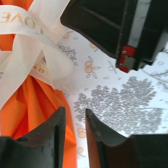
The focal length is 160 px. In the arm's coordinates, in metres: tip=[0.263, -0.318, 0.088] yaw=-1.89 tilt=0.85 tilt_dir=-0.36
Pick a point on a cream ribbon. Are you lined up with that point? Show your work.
Cream ribbon: at (11, 19)
Spot straight below the gripper: (72, 102)
Offset right in the image ~ -0.048 m
Offset up in the image ~ 0.073 m
Image right, in the arm's axes = (cos(yaw), sin(yaw)) = (cos(-1.89), sin(-1.89)) = (-0.314, -0.949)
Image up, in the arm's axes = (-sin(yaw), cos(yaw)) = (0.949, -0.314)
Move = offset right * image right + offset up * image up = -0.048 * (-0.314, -0.949) + 0.073 * (0.949, -0.314) = (0.084, 0.023) m
New position = tip + move = (0.263, -0.318) + (0.084, 0.023) = (0.347, -0.295) m
Distance to move = sqrt(0.084**2 + 0.023**2) = 0.087 m
Lined up (within 0.02 m)? 0.087 >= 0.02, so no
